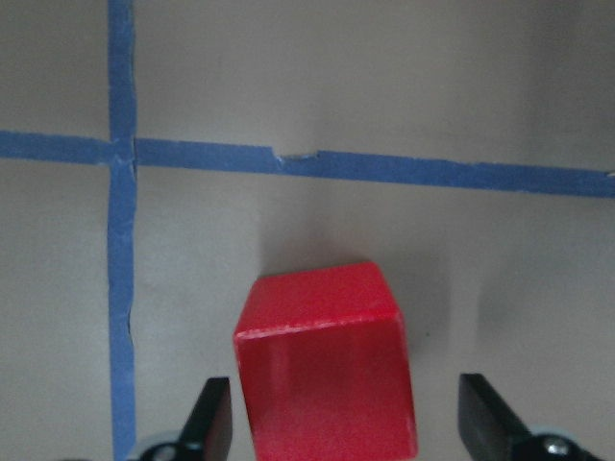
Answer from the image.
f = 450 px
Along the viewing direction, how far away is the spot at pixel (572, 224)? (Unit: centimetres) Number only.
16.8
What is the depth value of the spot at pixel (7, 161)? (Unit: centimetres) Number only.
16.5
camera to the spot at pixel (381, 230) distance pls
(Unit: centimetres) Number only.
17.0
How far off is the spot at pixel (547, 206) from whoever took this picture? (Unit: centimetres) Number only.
16.7
